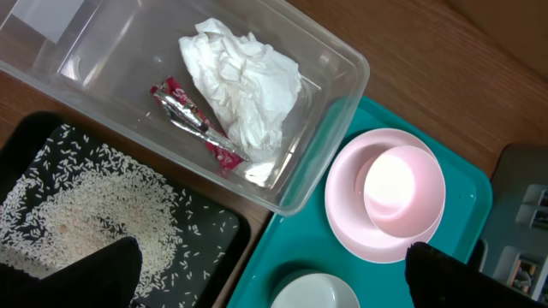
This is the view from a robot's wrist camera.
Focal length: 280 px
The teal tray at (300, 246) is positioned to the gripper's right.
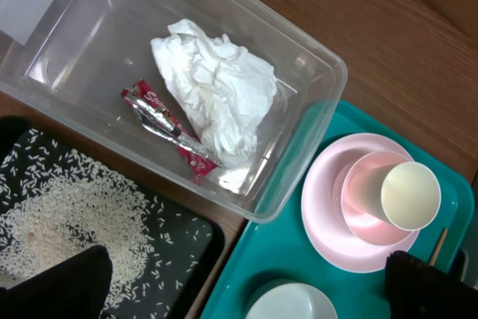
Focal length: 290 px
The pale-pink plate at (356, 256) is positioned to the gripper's right.
